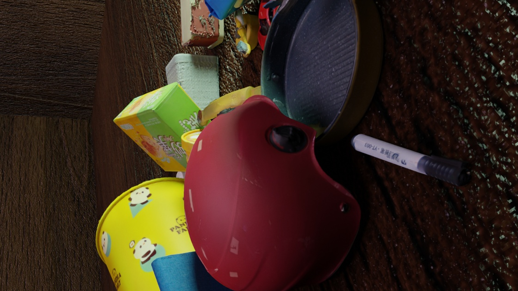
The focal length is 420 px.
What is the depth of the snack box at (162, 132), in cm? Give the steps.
Edge pixels: (122, 110), (185, 170)
Real span: about 16.5 cm
Span in pixels = sqrt((185 - 122)^2 + (170 - 110)^2) = 87 px
Depth = focal length * real span / span in pixels = 420 * 16.5 / 87 = 79.7 cm
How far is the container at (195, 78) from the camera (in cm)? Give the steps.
Edge pixels: (200, 55), (200, 110)
Real span: about 10.8 cm
Span in pixels = 110 - 55 = 55 px
Depth = focal length * real span / span in pixels = 420 * 10.8 / 55 = 82.5 cm
